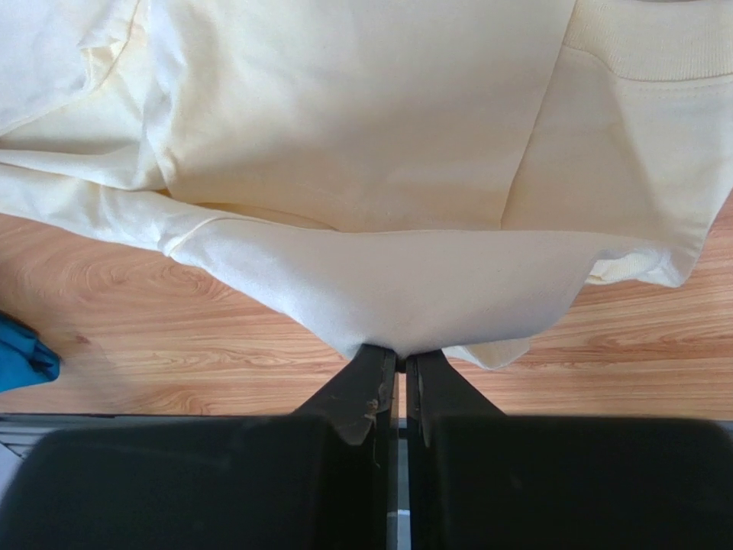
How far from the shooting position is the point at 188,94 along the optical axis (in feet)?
0.831

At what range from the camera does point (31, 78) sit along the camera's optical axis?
295 mm

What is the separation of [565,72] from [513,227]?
0.253 ft

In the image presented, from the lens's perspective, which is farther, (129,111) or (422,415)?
(129,111)

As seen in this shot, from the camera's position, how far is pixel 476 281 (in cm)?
13.9

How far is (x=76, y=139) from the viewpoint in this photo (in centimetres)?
31.5

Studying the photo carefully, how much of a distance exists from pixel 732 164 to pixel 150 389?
51.8cm

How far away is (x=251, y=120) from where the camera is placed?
257 millimetres

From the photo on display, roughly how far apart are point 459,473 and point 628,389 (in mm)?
312

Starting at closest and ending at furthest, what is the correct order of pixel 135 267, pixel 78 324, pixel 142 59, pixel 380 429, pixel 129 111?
pixel 380 429, pixel 142 59, pixel 129 111, pixel 135 267, pixel 78 324

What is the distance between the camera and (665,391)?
28.6cm

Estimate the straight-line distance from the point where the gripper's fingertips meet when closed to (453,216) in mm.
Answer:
118

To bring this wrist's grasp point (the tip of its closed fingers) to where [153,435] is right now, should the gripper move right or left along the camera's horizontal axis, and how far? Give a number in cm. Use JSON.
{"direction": "left", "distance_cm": 2.6}

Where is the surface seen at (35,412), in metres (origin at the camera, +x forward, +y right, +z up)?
(0.671, -0.427, -0.178)

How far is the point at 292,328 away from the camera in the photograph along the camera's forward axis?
36.9cm

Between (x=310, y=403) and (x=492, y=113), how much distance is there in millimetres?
172

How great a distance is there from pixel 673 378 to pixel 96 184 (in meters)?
0.368

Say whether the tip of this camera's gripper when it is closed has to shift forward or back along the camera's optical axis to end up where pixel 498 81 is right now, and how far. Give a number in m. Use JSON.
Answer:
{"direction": "forward", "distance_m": 0.056}

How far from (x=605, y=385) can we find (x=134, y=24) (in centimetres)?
33.1

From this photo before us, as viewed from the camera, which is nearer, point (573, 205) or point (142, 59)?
point (573, 205)

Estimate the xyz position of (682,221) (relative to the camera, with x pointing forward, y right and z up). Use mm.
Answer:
(211, 144, 24)

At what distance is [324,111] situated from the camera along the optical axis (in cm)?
24.3

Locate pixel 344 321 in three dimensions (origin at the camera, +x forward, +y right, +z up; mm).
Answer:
(136, -6, -13)

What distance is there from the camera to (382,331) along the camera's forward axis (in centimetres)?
12.7

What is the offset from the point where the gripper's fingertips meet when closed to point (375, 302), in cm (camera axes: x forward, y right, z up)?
(-1.4, -0.9, 0.9)

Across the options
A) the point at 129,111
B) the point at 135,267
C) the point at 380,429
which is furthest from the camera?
the point at 135,267

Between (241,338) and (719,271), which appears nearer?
(719,271)
